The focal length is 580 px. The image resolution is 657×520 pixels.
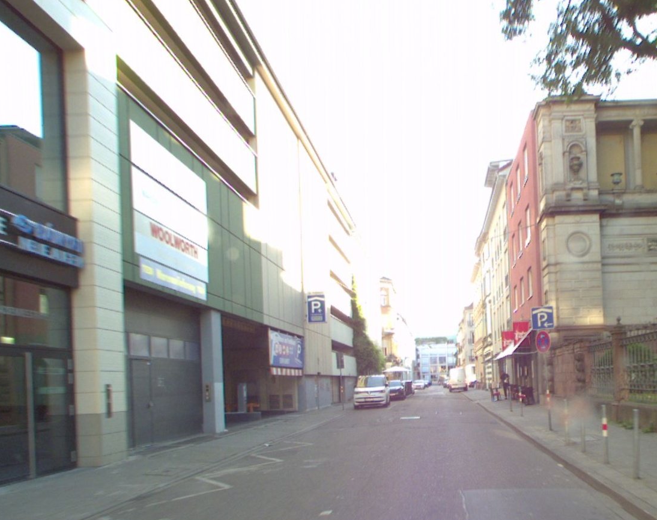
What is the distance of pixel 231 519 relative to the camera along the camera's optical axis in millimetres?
6583

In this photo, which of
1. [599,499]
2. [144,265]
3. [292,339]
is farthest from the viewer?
[292,339]

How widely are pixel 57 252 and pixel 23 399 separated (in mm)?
2742

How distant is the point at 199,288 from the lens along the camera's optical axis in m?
18.6

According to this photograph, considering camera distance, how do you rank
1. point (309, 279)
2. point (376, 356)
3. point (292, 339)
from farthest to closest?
1. point (376, 356)
2. point (309, 279)
3. point (292, 339)

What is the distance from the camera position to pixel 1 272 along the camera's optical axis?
11.1m

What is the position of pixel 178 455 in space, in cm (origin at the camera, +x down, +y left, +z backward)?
(431, 330, -1313)

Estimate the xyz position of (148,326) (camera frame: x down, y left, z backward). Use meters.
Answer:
(1.83, 4.63, -16.40)

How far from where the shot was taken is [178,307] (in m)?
18.3

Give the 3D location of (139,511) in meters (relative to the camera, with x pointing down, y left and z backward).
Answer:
(3.21, 2.42, -7.56)

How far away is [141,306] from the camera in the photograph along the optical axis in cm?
1630

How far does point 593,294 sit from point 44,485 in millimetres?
20317

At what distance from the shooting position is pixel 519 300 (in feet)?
102

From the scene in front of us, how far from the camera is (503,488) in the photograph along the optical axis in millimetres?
7194

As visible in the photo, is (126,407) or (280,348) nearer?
(126,407)

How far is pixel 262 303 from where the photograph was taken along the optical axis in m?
24.7

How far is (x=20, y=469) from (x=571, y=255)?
65.7 ft

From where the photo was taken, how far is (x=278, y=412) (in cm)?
2868

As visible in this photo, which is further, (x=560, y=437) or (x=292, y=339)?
(x=292, y=339)

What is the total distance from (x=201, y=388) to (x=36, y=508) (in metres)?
10.8

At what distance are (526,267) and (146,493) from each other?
23567 mm

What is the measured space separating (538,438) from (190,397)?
11270 mm
